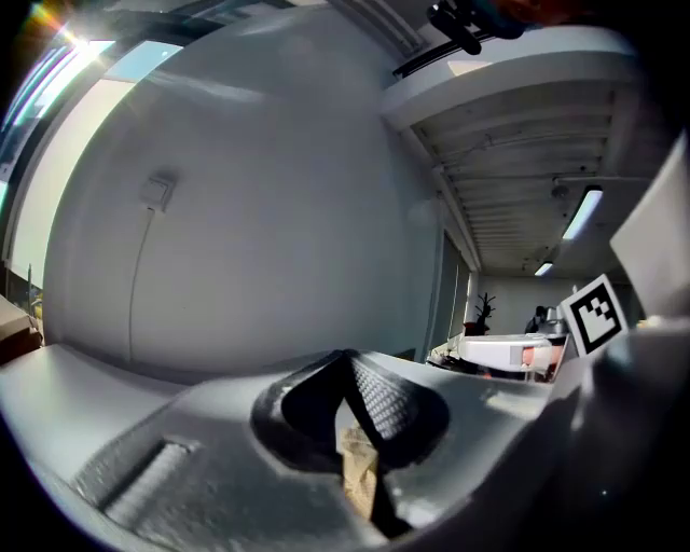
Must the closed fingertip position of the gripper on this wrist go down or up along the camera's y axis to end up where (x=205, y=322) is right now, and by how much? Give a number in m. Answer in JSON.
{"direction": "down", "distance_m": 0.096}

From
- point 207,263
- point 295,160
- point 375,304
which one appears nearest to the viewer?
point 207,263

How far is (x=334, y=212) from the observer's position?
68.2 centimetres

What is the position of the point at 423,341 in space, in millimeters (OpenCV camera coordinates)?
(774, 669, 1427)

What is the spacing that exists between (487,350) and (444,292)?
2.67m

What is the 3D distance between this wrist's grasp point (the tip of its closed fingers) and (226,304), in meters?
0.49

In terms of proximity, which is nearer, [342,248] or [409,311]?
[342,248]

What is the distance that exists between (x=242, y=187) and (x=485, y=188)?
97.35 inches

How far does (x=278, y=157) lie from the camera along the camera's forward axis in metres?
0.51

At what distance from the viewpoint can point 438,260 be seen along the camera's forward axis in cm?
153.9

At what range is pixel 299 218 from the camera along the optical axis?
580 mm

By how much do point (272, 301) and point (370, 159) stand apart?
906mm

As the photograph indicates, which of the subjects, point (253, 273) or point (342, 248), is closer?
point (253, 273)

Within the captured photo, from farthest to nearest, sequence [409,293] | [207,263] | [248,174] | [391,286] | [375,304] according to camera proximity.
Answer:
[409,293], [391,286], [375,304], [248,174], [207,263]

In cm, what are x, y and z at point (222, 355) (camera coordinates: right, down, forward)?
(-38.2, 26.1, 41.1)

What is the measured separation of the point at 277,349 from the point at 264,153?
711 mm

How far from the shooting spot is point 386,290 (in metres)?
0.95

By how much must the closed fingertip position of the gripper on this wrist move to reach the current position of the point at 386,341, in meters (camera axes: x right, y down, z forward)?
(0.267, 0.389, 0.874)

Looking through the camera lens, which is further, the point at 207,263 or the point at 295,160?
the point at 295,160

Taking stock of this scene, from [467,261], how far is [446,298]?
174.5 centimetres

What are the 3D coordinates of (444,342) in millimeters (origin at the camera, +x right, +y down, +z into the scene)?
(1900, 1312, 2640)

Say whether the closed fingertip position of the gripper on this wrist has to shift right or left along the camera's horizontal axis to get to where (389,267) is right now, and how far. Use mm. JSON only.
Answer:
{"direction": "right", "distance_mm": 270}

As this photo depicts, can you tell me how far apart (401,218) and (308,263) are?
0.76 metres

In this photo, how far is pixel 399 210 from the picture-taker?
102.5cm

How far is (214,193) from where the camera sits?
1.278ft

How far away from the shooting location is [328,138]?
635 millimetres

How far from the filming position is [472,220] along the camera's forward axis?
2259 mm
